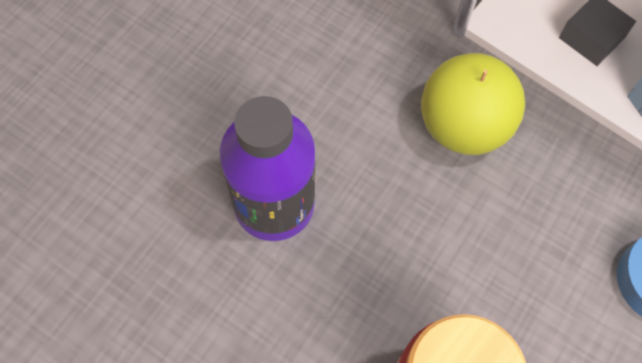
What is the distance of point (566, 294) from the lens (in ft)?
1.529

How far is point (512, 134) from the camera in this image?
0.471 m

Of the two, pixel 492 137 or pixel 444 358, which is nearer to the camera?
pixel 444 358

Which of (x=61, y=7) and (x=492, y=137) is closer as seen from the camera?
(x=492, y=137)

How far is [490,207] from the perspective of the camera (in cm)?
48.9

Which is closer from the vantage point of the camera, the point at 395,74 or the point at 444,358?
the point at 444,358

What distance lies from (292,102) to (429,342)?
0.219m

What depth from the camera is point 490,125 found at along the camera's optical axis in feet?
1.497

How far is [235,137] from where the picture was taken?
1.311ft

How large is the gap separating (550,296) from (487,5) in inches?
8.49

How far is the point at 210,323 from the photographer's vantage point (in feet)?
1.498

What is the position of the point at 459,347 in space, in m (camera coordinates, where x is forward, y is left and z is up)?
(0.359, -0.067, -0.080)

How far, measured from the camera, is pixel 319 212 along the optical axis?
486 mm

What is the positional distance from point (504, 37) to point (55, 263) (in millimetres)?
342

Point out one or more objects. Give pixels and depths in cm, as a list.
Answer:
- block [596, 29]: 51.0 cm

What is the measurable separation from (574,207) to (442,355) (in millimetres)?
183

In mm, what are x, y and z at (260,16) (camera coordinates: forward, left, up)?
(546, 44, 122)

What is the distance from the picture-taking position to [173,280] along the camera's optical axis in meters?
0.467
